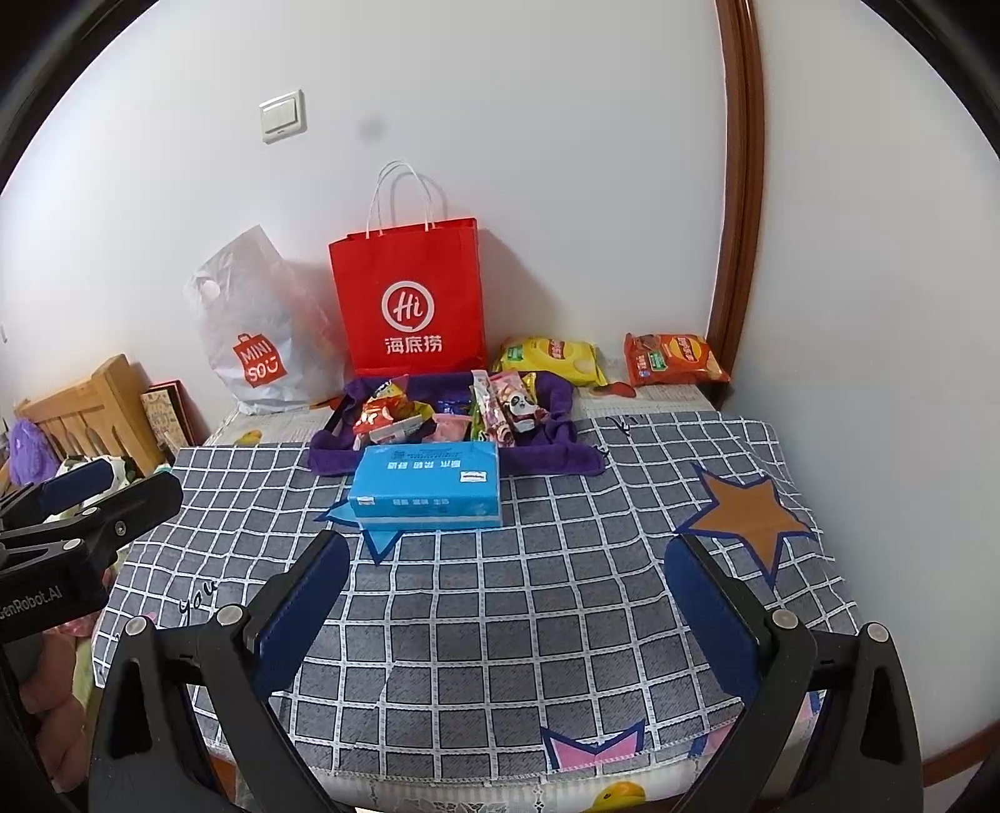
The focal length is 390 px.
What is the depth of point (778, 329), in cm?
52.6
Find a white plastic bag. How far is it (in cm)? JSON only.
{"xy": [269, 339], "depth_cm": 52.7}
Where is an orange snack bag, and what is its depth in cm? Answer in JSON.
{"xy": [654, 357], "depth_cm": 65.2}
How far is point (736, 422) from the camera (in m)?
0.54
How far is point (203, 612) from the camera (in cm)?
27.8
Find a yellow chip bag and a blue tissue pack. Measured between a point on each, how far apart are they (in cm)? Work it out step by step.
Yellow chip bag: pixel (570, 359), depth ≈ 64.8 cm
Blue tissue pack: pixel (407, 486), depth ≈ 37.4 cm
Offset in the image plane ≈ 27.1 cm
Depth offset = 64.8 − 37.4 = 27.4 cm
Total distance = √(offset in the image plane² + depth offset²) = √(27.1² + 27.4²) = 38.5 cm
